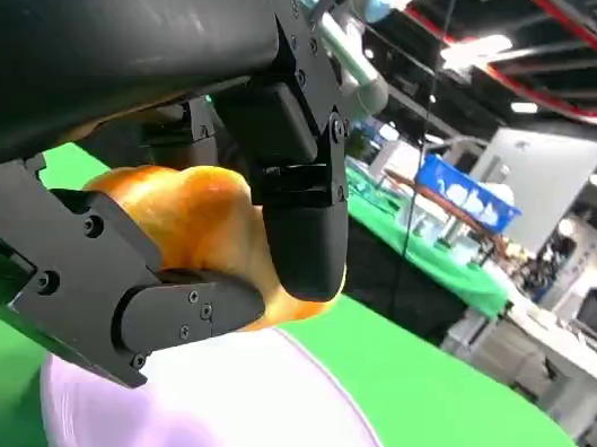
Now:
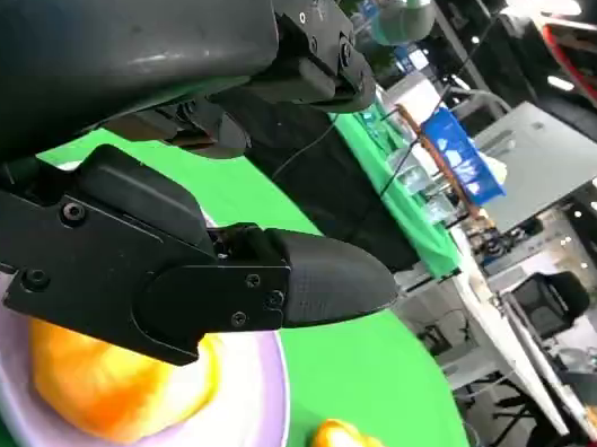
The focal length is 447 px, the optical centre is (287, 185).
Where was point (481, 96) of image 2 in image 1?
[459, 143]
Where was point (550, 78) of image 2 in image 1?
[513, 106]
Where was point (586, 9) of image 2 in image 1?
[515, 39]
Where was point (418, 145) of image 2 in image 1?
[418, 196]
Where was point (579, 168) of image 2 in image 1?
[578, 166]
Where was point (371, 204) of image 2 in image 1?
[398, 267]
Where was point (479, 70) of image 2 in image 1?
[445, 122]
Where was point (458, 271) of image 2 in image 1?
[511, 304]
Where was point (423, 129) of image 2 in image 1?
[417, 180]
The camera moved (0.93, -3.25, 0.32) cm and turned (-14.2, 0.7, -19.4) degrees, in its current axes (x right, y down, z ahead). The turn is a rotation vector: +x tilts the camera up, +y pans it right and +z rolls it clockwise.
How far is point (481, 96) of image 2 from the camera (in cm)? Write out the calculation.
Same point in image 1: (459, 143)
Lens distortion: small
With the camera's turn undone = (459, 143) rotated by (14.2, -0.7, 19.4) degrees = (483, 91)
Shift in y = 91 - 96 = -5 px, too small to triangulate
Depth ≈ 578.4 cm
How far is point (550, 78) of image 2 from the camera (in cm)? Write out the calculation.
Same point in image 1: (513, 106)
Lens distortion: small
With the camera's turn undone = (513, 106) rotated by (14.2, -0.7, 19.4) degrees = (552, 73)
Shift in y = 73 - 78 = -5 px, too small to triangulate
Depth ≈ 580.0 cm
